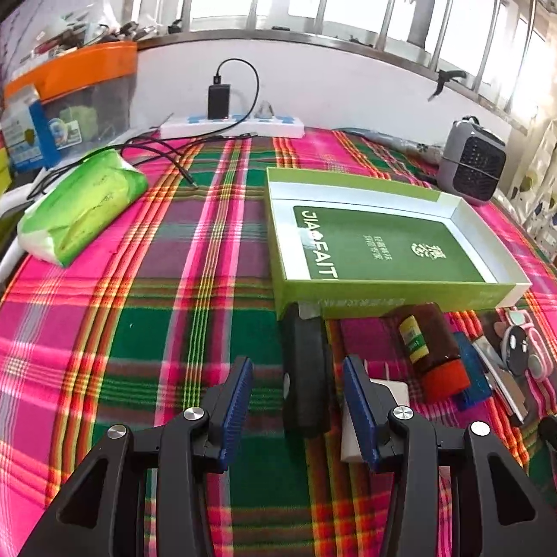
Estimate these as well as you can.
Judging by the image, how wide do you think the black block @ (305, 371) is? Approximately 23 mm.
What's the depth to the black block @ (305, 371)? Close to 115 mm.
